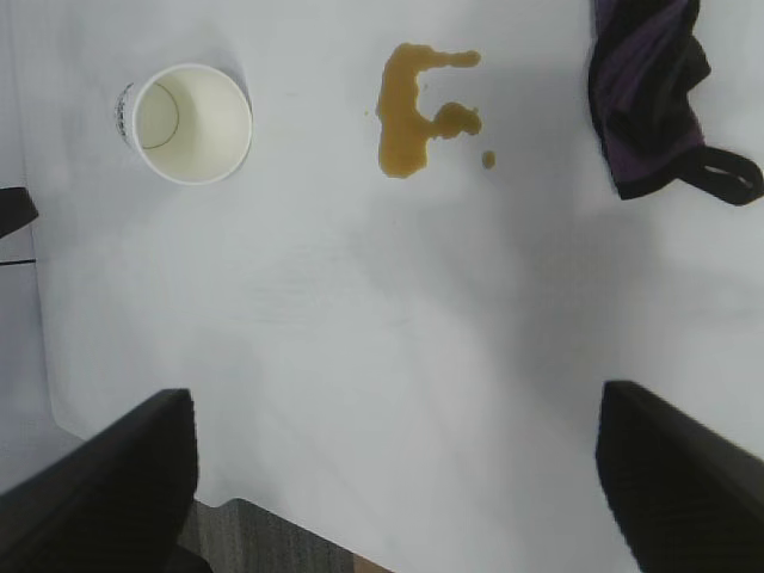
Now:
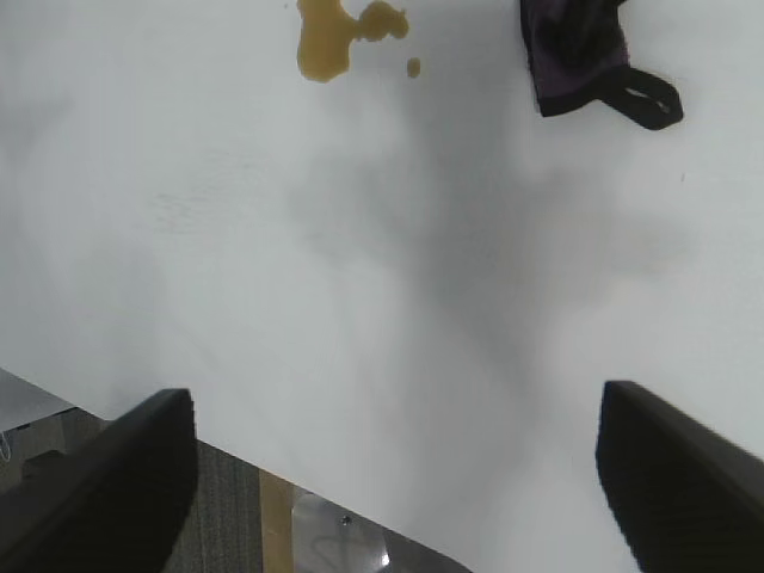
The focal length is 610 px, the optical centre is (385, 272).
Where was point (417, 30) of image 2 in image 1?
[488, 125]
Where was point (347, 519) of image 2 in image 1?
out of view
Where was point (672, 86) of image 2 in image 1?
[752, 161]
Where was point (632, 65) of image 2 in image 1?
[707, 144]
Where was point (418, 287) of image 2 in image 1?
[508, 368]
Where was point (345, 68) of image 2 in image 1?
[423, 164]
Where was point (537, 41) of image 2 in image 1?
[609, 131]
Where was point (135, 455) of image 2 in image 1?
on the gripper
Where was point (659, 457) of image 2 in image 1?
on the gripper
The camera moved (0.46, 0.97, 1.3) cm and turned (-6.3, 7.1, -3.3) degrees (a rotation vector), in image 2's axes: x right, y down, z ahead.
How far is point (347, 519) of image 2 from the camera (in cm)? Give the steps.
In image 1: out of view, so can't triangulate
Depth ≈ 40.9 cm
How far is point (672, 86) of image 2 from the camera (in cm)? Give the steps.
In image 1: (752, 161)
Lens distortion: small
With the camera's turn undone = (752, 161) rotated by (6.3, -7.1, 3.3) degrees = (670, 118)
Shift in y = 118 - 86 = 32 px
Pixels from centre = 118 - 272 = -154 px
Depth = (focal length · move down - pixels from centre · move ahead) / shift = (610 · 0.97 - (-154) · 1.3) / 32 = (591.7 - (-200.2)) / 32 = 791.9 / 32 = 24.7 cm
